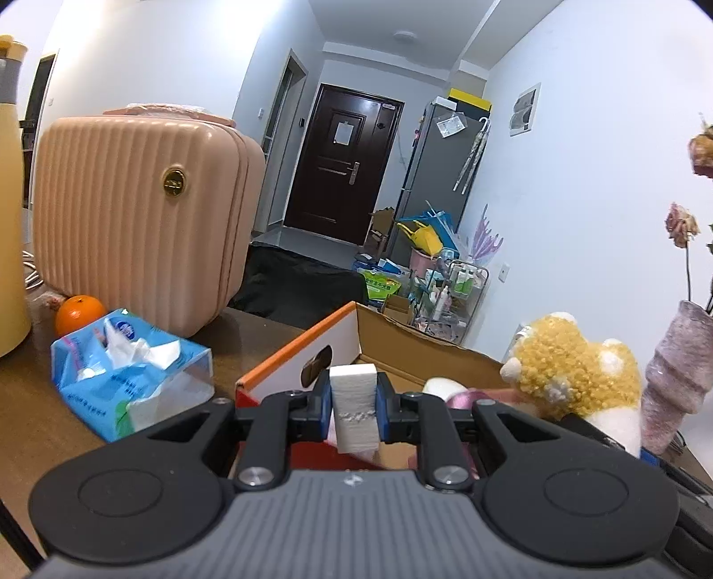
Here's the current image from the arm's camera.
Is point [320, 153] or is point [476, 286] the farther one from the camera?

point [320, 153]

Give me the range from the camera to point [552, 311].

approx. 3.7 ft

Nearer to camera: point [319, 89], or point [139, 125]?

point [139, 125]

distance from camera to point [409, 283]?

approx. 8.5 ft

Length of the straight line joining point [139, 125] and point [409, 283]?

approx. 8.0 ft

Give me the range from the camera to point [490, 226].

approx. 6.6 ft

